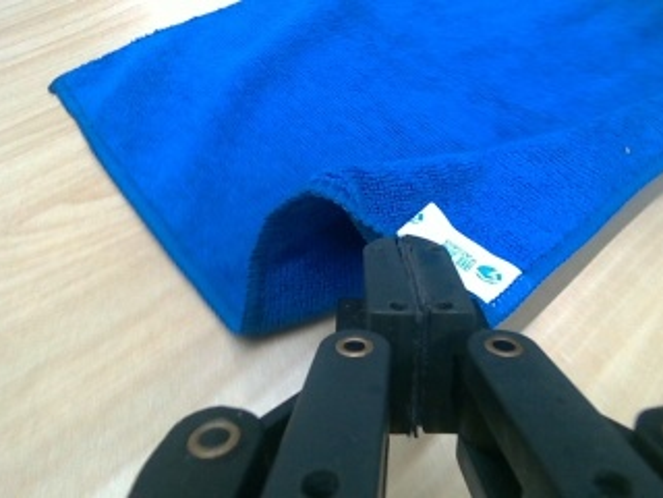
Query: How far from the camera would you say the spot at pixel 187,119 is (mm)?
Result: 202 mm
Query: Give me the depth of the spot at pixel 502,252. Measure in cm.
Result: 13.6 cm
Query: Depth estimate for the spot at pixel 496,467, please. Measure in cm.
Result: 6.6 cm
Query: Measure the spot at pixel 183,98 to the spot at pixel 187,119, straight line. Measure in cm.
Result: 1.4 cm
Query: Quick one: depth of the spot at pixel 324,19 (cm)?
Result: 24.1 cm
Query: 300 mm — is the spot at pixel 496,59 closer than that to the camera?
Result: Yes
